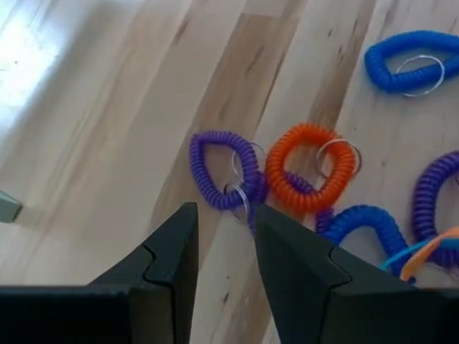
<question>In image pixel coordinates, with x growing rightward, does the orange coil seen at (305,133) have a smaller x value than the blue coil seen at (404,82)?</question>
<answer>Yes</answer>
<question>If every pixel's x is replaced by the image width minus x, which side of the blue coil seen at (404,82) does the orange coil seen at (305,133) land on, left or right?</question>
<answer>Right</answer>
